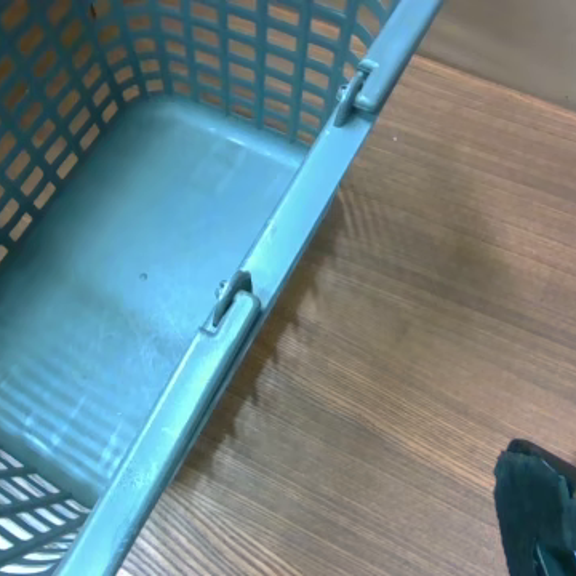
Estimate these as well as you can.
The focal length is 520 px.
The basket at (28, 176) lies roughly 41cm from the fingertips.
